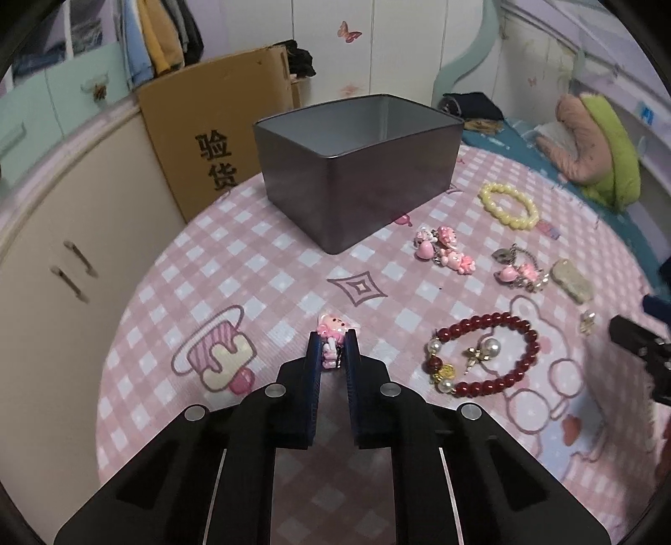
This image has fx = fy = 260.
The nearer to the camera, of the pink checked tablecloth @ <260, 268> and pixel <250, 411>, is pixel <250, 411>.
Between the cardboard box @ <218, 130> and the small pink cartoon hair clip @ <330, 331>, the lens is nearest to the small pink cartoon hair clip.
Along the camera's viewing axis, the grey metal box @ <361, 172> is 13.2 centimetres out.
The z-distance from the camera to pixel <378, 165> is 13.6 centimetres.
